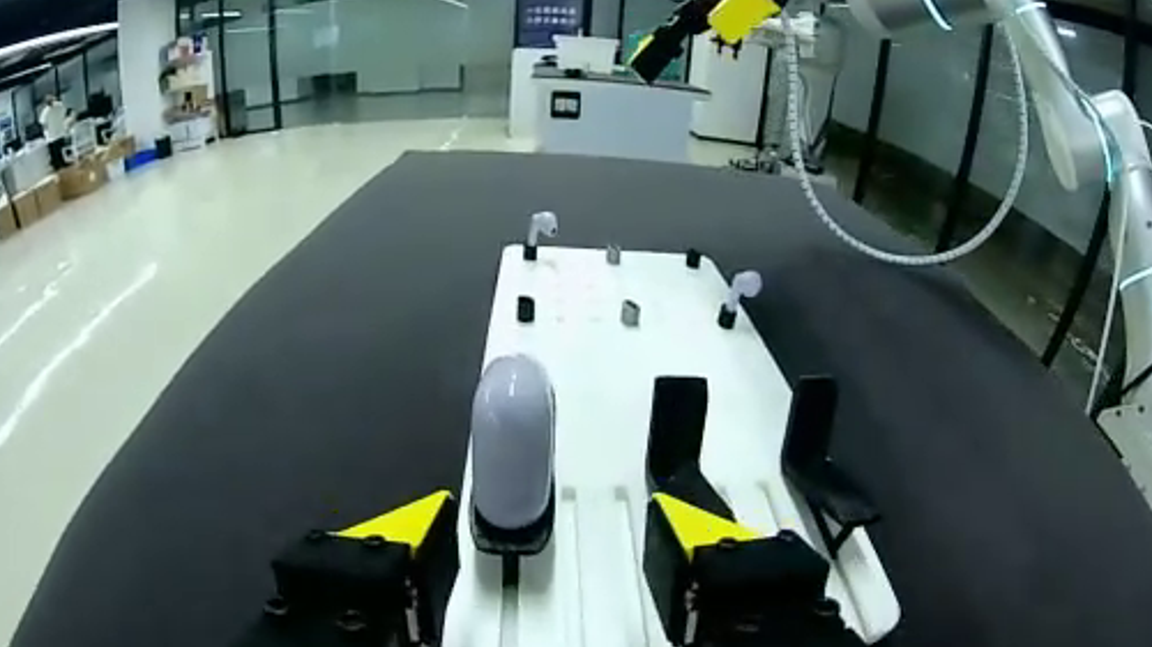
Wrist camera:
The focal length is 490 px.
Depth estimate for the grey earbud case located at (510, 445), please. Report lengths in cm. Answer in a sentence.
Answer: In camera coordinates, the grey earbud case located at (510, 445) has a depth of 12.8 cm.
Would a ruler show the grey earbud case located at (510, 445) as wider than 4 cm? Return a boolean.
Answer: False
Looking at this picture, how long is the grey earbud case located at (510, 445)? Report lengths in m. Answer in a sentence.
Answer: Measured end to end, the grey earbud case located at (510, 445) is approximately 0.050 m.
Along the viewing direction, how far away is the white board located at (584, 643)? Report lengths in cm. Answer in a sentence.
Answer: Measured from the camera, the white board located at (584, 643) is 12.0 cm away.
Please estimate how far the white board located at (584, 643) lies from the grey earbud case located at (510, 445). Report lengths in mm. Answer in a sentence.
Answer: A straight line from the white board located at (584, 643) to the grey earbud case located at (510, 445) would be 65 mm long.
